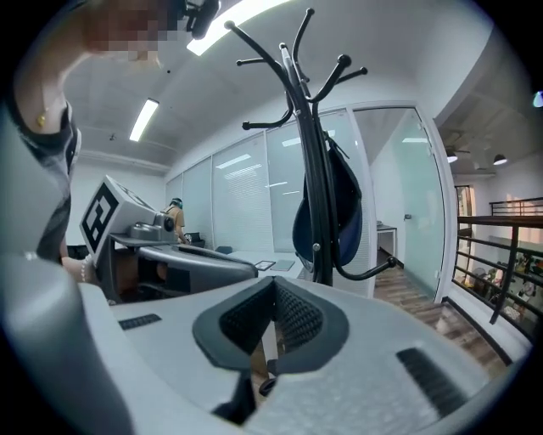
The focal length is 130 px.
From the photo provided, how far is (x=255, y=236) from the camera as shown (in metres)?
1.67

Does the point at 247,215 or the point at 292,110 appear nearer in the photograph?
the point at 292,110

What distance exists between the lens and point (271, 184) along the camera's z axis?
5.205ft

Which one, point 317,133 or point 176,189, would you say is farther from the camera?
point 176,189

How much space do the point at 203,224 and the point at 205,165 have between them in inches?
42.93

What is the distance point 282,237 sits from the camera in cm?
151.9

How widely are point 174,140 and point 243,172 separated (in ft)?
8.80

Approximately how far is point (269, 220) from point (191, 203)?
1.75m

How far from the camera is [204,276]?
0.09 metres

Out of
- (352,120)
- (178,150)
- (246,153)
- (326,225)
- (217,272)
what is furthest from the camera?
(178,150)

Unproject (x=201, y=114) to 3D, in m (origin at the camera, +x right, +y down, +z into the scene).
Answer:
(-1.497, -2.085, 2.053)

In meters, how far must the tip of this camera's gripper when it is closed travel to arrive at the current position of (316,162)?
0.19

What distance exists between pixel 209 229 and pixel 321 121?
2292 millimetres

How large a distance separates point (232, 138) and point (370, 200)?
2.08 metres

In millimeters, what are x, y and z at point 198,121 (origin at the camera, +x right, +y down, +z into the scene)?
(-1642, -2033, 2186)

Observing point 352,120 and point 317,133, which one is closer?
point 317,133

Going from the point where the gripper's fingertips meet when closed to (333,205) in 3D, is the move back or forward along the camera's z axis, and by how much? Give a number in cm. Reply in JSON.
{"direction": "forward", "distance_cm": 9.4}

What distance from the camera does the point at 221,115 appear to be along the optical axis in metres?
1.92

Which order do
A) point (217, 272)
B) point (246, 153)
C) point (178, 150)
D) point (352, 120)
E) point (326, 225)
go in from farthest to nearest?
point (178, 150) > point (246, 153) > point (352, 120) > point (326, 225) > point (217, 272)

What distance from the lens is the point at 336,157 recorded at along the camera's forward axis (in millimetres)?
234

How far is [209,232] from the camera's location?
80.54 inches

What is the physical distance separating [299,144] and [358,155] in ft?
2.29

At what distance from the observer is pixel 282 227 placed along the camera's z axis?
152.4 centimetres

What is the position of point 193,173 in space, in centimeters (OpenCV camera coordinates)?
(-158.9, -80.4, 225.7)

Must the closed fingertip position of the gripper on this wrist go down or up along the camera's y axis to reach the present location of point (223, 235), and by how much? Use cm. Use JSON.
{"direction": "down", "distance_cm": 29.2}

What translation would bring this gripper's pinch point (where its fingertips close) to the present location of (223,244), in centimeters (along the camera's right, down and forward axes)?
(-77.3, 42.8, 179.8)

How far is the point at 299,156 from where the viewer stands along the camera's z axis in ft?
4.71
